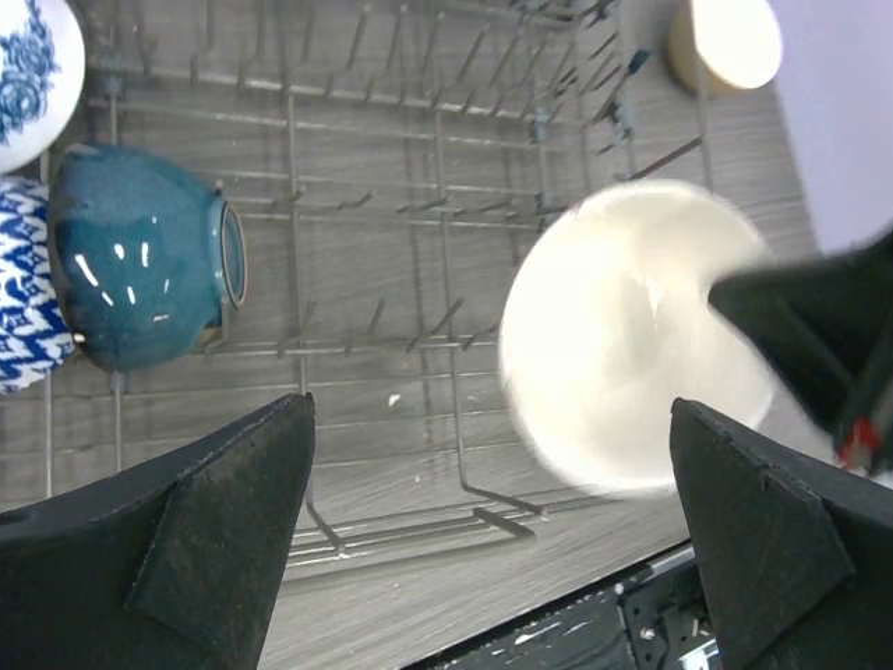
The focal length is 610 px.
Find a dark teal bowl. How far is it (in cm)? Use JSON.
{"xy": [145, 229], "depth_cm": 28.6}
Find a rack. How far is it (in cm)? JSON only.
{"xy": [399, 131], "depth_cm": 48.9}
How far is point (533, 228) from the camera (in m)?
0.53
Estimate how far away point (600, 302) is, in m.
0.26
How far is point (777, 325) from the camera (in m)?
0.22
